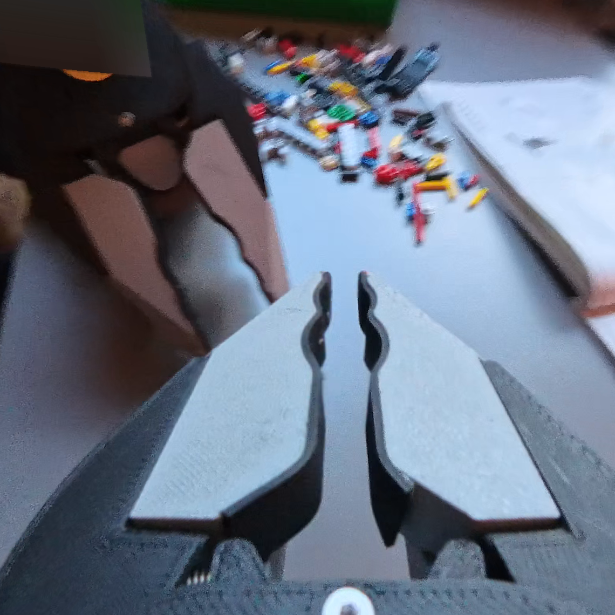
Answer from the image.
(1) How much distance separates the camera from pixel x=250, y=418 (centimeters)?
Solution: 8.1 cm
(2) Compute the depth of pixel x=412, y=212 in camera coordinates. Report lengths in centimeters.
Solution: 30.4 cm
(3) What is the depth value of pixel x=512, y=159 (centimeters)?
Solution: 33.4 cm
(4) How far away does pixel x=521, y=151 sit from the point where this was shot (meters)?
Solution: 0.343 m
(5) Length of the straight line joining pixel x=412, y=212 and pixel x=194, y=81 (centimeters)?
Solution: 16.6 cm
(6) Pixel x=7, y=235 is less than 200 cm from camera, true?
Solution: yes
